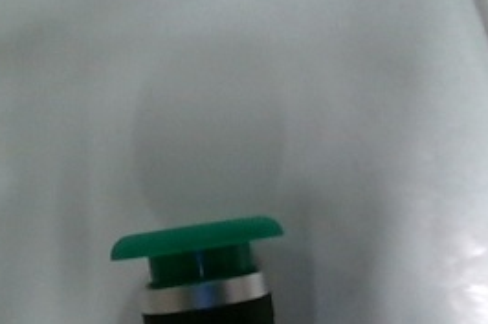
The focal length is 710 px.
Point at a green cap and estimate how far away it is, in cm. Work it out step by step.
Pixel: (199, 253)
Opposite edges: (193, 226), (202, 281)
Span in pixels = √((202 − 193)² + (281 − 226)²) = 56 px
Physical span ≈ 1.2 cm
Depth = focal length × physical span ÷ span in pixels = 710 × 1.2 ÷ 56 = 15.2 cm
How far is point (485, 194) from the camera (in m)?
0.176
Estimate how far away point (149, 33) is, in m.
0.179
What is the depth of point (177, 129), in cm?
17.9
